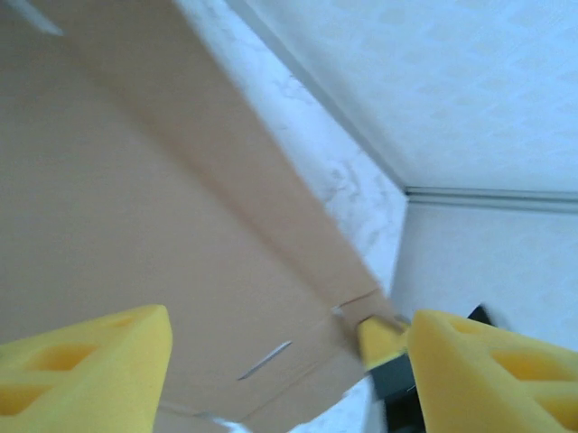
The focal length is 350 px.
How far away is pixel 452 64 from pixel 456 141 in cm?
19.4

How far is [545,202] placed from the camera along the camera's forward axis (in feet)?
2.138

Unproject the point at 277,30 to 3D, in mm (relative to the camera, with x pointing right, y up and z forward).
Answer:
(-11, 205, 390)

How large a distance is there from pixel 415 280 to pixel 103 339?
762 millimetres

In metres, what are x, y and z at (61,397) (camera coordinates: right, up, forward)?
(-0.034, -0.028, 0.053)

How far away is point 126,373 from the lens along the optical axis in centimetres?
7.1

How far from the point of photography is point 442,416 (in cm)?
7.6

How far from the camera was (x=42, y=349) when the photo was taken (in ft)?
0.224

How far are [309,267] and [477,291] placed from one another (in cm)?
54.5

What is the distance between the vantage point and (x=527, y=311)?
63.2cm

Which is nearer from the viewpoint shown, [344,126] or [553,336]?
[344,126]

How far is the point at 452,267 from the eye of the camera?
2.379ft

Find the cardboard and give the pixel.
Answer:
(135,207)

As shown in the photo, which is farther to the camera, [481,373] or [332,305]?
[332,305]

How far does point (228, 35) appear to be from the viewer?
1.089ft

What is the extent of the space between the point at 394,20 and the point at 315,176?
202 millimetres

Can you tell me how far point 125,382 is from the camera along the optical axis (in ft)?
0.232

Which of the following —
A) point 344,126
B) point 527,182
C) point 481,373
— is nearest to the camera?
point 481,373
